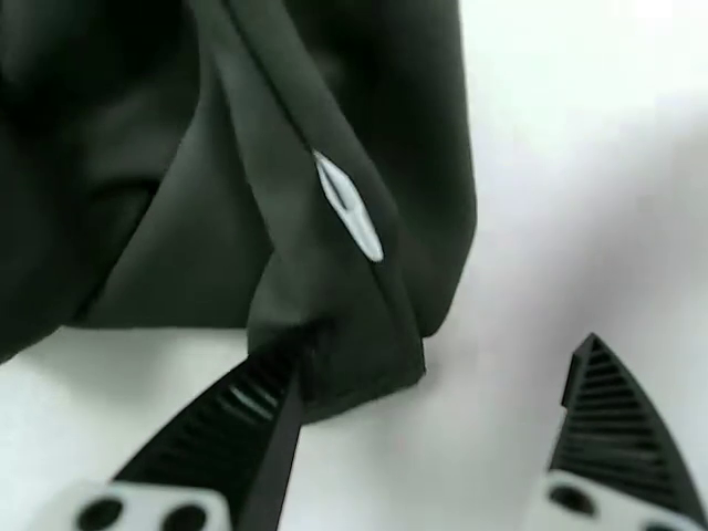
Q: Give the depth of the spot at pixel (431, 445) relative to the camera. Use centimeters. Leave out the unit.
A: 18.0
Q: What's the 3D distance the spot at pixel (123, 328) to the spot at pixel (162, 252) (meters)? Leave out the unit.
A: 0.032
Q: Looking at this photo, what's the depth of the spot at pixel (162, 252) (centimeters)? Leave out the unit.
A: 15.2
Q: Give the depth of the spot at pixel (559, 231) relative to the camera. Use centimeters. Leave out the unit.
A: 15.2
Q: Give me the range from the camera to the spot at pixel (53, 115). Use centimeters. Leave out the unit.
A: 13.9
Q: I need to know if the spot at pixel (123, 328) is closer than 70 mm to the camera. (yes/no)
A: no
